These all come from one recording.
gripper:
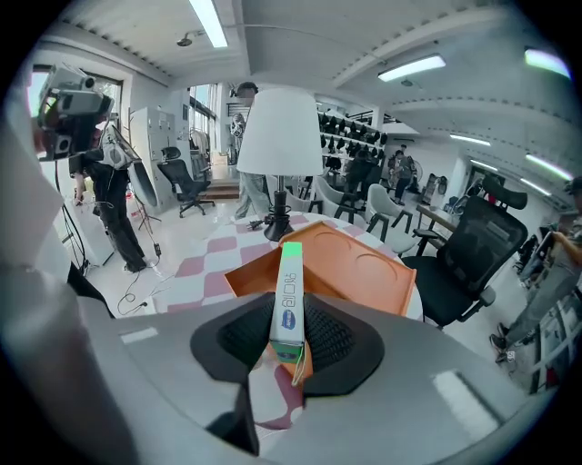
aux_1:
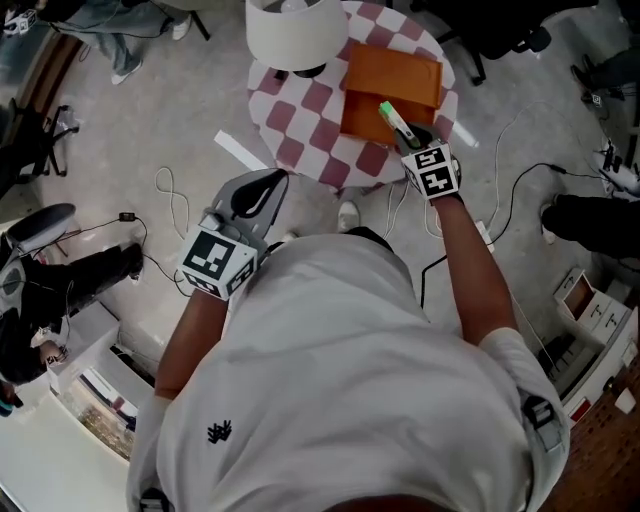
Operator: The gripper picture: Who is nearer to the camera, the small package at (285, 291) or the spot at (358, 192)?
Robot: the small package at (285, 291)
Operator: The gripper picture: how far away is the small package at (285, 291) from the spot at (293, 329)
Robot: 3.2 cm
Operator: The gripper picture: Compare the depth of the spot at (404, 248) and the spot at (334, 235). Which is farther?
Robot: the spot at (404, 248)
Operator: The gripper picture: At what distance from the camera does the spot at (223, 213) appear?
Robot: 214.6 cm
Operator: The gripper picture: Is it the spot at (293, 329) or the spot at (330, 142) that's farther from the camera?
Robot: the spot at (330, 142)
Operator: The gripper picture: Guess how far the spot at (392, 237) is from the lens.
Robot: 100.2 cm
